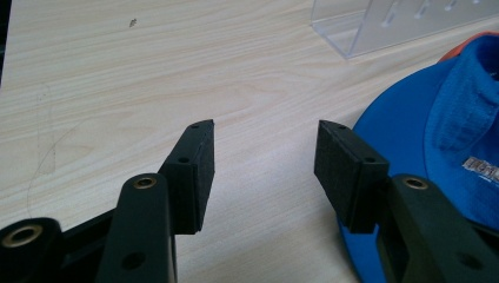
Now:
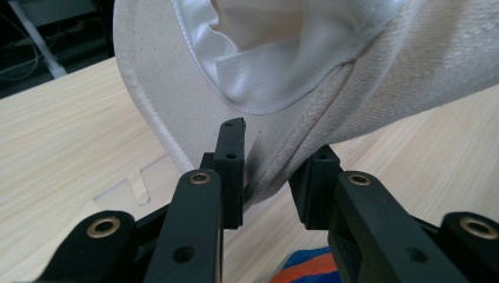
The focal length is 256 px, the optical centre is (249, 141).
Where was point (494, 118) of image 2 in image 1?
out of view
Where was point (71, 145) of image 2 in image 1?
out of view
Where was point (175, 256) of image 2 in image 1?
on the gripper
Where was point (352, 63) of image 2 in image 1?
out of view
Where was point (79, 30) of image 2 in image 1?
out of view
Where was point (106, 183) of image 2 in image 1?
out of view
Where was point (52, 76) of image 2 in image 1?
out of view
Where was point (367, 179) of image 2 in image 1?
on the gripper
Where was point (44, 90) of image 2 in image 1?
out of view
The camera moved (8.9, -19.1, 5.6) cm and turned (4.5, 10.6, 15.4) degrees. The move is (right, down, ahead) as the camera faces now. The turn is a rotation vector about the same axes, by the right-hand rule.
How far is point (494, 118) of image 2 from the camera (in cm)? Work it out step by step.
In image 1: out of view, so can't triangulate
Depth by eye ≈ 33.5 cm
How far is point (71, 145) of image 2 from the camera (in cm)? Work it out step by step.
In image 1: out of view, so can't triangulate
Depth by eye ≈ 28.9 cm
